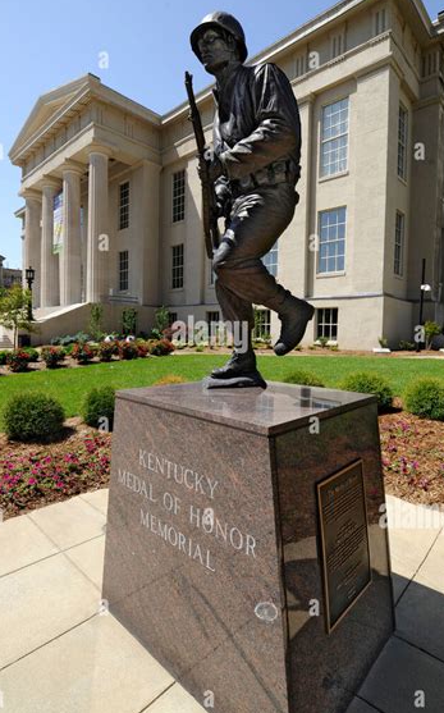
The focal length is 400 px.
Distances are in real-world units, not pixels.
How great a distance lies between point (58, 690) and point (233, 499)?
169 centimetres

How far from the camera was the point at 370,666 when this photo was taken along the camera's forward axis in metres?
2.67

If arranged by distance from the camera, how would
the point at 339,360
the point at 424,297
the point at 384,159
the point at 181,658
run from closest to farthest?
the point at 181,658
the point at 339,360
the point at 384,159
the point at 424,297

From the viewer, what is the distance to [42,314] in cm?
3212

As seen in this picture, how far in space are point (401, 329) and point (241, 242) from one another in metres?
23.8

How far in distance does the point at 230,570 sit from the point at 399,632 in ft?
5.53

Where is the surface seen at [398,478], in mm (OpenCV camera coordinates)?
(2494, 1733, 5649)

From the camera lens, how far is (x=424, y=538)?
14.1 feet

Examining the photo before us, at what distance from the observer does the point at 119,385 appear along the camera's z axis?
35.0ft

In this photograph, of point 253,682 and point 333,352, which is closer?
point 253,682

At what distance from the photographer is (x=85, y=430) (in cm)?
740

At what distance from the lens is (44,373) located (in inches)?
584

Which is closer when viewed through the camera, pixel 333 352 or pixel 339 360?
pixel 339 360

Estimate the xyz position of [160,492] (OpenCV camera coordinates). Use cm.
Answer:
(-44, 97, 279)

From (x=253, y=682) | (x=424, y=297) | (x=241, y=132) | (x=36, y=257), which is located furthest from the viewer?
(x=36, y=257)

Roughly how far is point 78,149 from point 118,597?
116 ft

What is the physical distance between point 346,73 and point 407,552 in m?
26.1

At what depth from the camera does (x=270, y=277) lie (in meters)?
3.54

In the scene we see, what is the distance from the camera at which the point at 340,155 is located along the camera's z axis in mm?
23822

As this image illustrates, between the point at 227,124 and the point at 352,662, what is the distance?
430cm

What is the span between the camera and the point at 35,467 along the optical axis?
224 inches

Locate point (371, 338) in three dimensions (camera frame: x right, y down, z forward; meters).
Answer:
(8.37, -0.97, 22.56)
